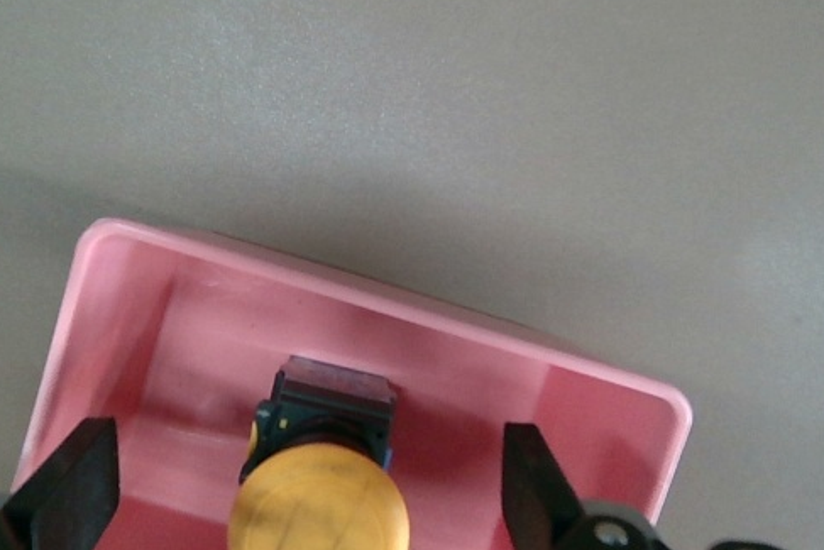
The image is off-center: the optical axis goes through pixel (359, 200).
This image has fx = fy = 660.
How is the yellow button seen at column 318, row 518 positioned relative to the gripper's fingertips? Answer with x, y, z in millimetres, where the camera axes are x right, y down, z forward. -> (2, 7, -27)
